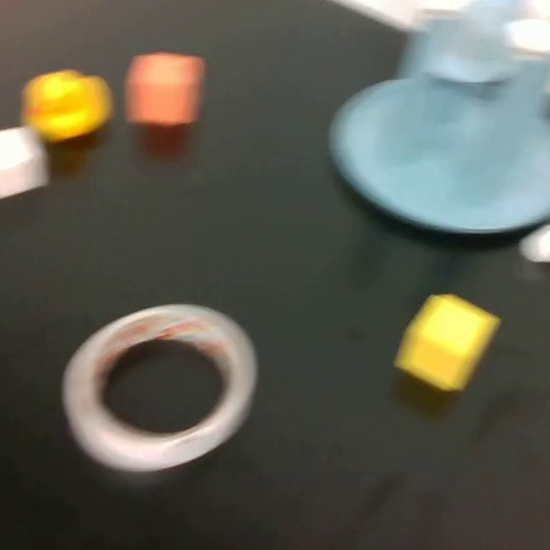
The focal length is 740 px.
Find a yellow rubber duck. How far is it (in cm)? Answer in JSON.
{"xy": [67, 103], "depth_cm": 50.6}
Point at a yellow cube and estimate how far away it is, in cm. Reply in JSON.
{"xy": [450, 334], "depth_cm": 41.1}
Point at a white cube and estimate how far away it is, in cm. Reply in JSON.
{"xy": [1, 163], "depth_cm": 46.3}
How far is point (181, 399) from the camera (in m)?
0.399
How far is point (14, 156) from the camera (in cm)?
47.1
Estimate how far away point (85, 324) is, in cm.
42.3
